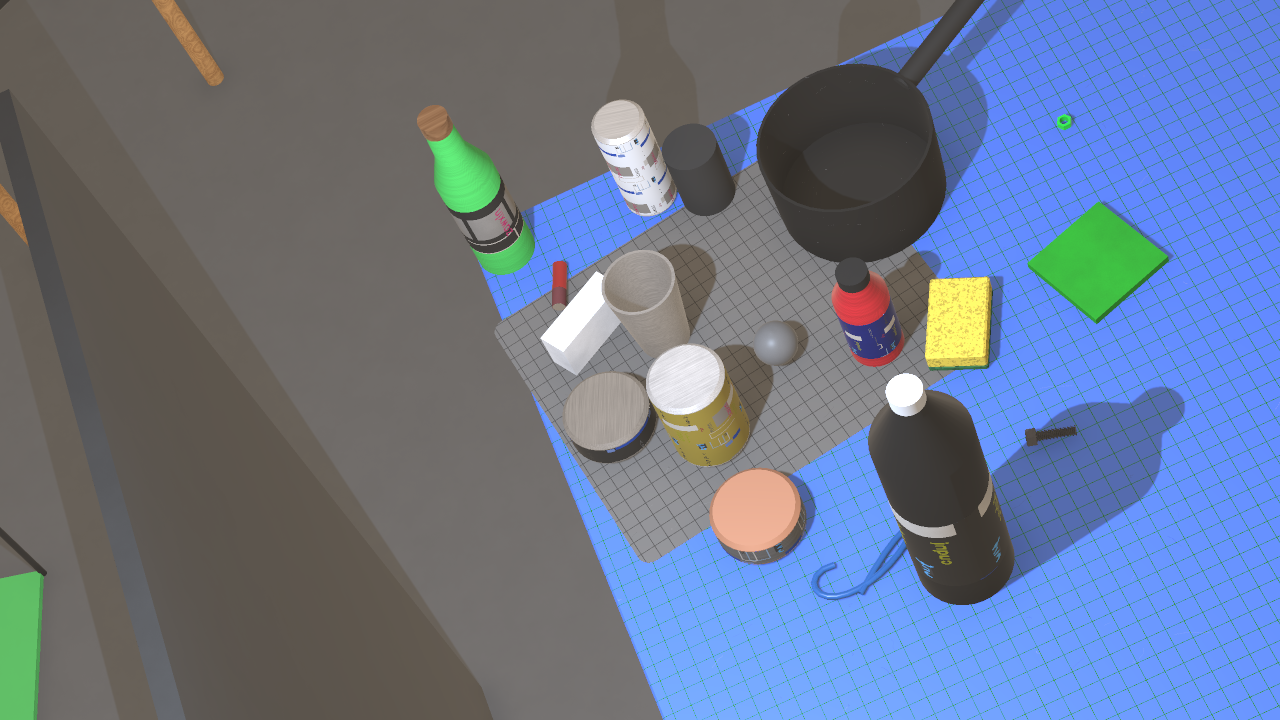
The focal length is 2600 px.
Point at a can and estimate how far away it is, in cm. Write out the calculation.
Pixel: (698, 405)
Endpoints: (662, 423), (733, 387)
Size in the image = √((733 - 662)² + (423 - 387)²) = 80 px
Physical size ≈ 7.2 cm
Distance = focal length · physical size / size in the image = 2600 · 7.2 / 80 = 234.0 cm
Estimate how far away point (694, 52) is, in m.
3.82
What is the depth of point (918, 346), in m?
2.43
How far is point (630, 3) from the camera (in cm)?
390.3
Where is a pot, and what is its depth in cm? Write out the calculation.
Pixel: (859, 153)
Endpoints: (860, 64), (937, 215)
Size in the image = √((937 - 860)² + (215 - 64)²) = 169 px
Physical size ≈ 16.4 cm
Distance = focal length · physical size / size in the image = 2600 · 16.4 / 169 = 252.3 cm
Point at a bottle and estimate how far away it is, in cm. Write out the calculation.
Pixel: (866, 314)
Endpoints: (839, 321), (891, 301)
Size in the image = √((891 - 839)² + (321 - 301)²) = 56 px
Physical size ≈ 5.1 cm
Distance = focal length · physical size / size in the image = 2600 · 5.1 / 56 = 236.8 cm
